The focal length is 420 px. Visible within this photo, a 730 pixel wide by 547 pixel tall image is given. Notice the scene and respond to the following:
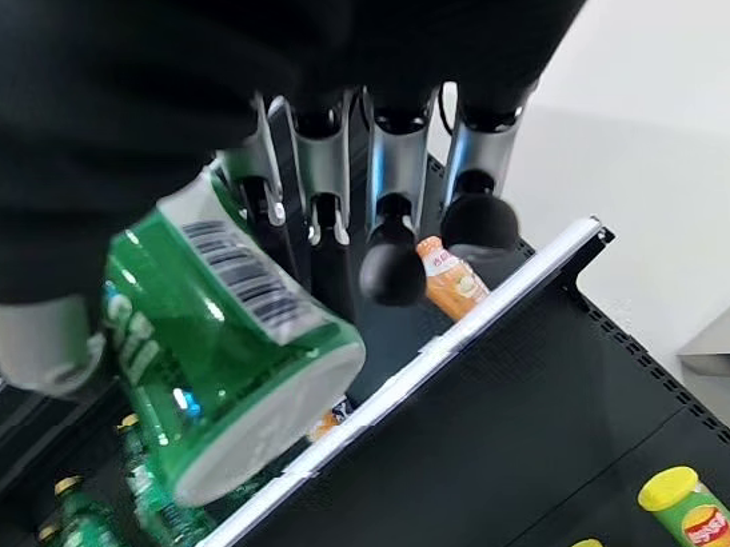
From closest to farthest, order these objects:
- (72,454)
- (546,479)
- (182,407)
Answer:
1. (182,407)
2. (546,479)
3. (72,454)

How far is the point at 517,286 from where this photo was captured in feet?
1.289

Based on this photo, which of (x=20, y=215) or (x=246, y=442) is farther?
(x=246, y=442)

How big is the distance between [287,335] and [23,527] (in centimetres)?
106.3

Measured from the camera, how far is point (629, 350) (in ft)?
1.819

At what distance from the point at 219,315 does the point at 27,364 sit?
36 millimetres

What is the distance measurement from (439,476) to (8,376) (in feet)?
1.911

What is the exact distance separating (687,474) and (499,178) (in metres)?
0.458

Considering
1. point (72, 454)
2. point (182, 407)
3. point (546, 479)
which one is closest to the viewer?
point (182, 407)

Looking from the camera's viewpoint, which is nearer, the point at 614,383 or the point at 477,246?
the point at 477,246

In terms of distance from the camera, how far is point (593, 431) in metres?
0.539

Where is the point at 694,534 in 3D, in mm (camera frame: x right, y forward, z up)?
(307, 385, -243)

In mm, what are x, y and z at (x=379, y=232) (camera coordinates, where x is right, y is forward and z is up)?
(5, 131, 13)

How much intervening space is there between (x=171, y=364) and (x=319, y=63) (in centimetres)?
6.6

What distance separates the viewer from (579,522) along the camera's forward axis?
0.526 meters

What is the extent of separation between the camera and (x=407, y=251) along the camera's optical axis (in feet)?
0.411

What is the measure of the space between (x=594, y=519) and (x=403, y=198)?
0.583 m

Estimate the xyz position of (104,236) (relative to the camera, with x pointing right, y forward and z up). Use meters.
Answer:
(-0.041, 0.066, 0.006)

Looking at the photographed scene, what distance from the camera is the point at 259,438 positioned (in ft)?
0.306

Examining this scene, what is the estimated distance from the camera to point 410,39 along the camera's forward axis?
2.64 inches

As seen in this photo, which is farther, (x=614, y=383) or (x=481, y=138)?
(x=614, y=383)

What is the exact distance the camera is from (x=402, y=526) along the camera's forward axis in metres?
0.568

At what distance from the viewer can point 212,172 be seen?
11.8cm
